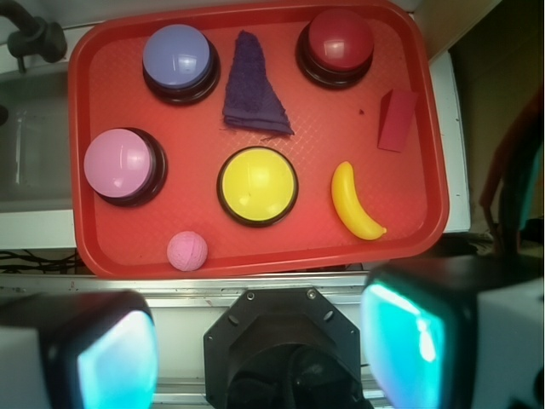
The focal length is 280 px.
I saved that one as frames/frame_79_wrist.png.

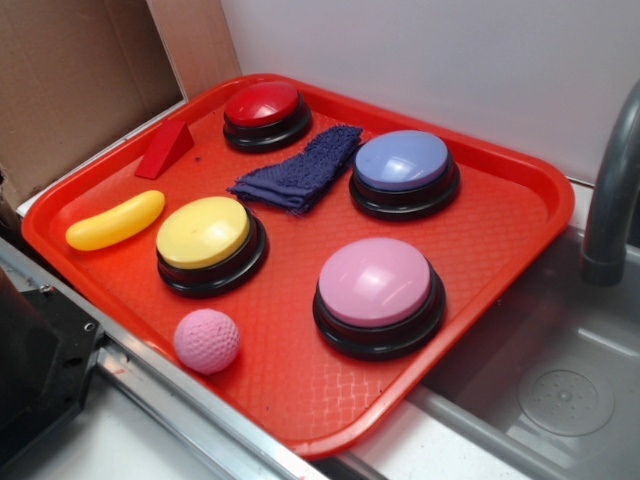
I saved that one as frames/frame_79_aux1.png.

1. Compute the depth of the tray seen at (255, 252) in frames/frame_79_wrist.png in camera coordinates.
The tray seen at (255, 252) in frames/frame_79_wrist.png has a depth from the camera of 30.7 centimetres.
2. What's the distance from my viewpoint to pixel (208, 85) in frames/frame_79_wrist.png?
The distance from the camera to pixel (208, 85) in frames/frame_79_wrist.png comes out to 30.4 centimetres.
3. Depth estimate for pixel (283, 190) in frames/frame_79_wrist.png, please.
Along the camera's viewing axis, pixel (283, 190) in frames/frame_79_wrist.png is 27.9 centimetres out.
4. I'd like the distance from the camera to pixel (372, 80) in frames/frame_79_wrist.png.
From where the picture was taken, pixel (372, 80) in frames/frame_79_wrist.png is about 31.6 centimetres away.
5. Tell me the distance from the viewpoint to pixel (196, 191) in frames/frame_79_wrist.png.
Pixel (196, 191) in frames/frame_79_wrist.png has a depth from the camera of 30.9 centimetres.
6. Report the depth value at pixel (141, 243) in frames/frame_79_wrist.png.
From the lens, pixel (141, 243) in frames/frame_79_wrist.png is about 30.6 centimetres away.
